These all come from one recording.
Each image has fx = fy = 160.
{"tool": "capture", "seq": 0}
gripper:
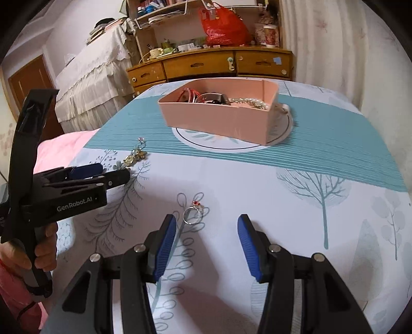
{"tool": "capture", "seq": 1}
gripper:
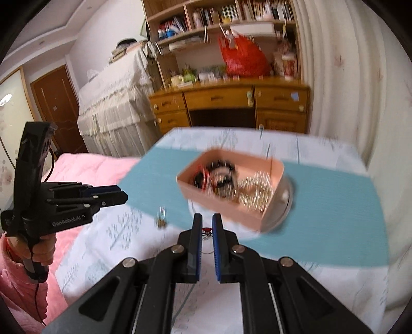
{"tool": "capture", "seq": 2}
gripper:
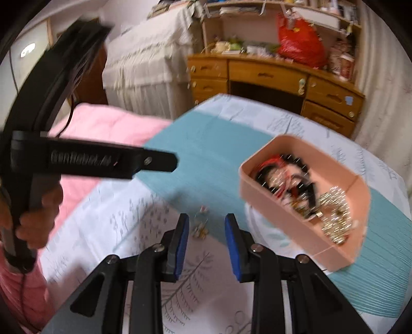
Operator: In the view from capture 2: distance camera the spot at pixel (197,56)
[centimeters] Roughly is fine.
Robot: 85
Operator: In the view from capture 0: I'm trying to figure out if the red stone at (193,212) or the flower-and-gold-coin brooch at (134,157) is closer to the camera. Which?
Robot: red stone
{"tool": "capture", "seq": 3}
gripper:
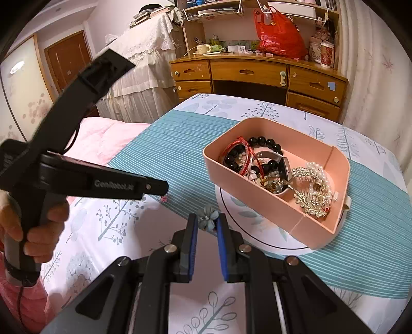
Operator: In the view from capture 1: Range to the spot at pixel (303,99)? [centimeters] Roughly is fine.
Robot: 72
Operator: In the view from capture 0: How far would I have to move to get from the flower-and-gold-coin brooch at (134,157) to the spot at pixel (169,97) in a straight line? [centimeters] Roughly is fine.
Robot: 13
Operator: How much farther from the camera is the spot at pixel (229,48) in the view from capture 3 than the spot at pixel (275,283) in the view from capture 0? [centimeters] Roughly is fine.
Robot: 83
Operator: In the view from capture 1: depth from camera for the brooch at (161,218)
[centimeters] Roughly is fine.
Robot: 29
